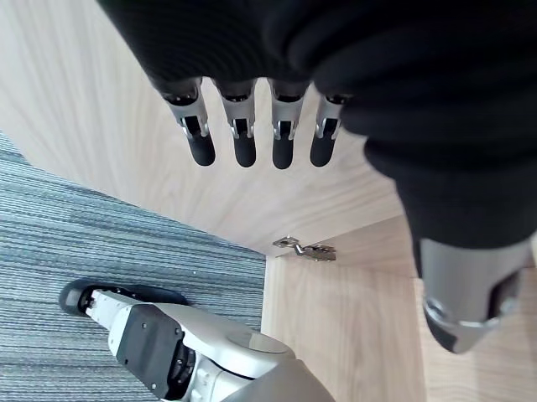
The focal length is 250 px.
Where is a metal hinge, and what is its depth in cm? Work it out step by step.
Position in the image: (317, 253)
Opposite edges: (274, 241), (335, 256)
Span in pixels = √((335 − 274)² + (256 − 241)²) = 63 px
True span ≈ 10.6 cm
Depth = focal length × true span ÷ span in pixels = 250 × 10.6 ÷ 63 = 42.1 cm
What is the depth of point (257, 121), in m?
0.184
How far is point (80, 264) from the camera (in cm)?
43.6
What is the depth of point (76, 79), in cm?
19.1
